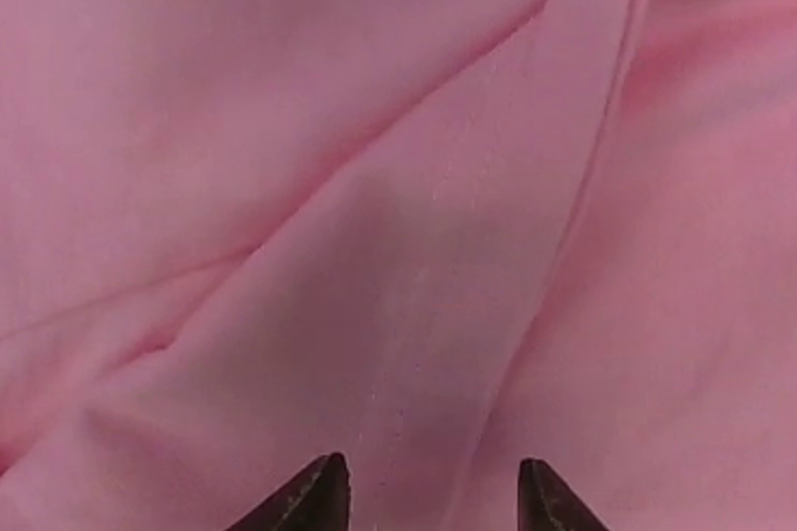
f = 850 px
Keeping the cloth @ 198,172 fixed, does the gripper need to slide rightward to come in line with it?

no

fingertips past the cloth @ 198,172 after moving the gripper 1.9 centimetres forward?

no

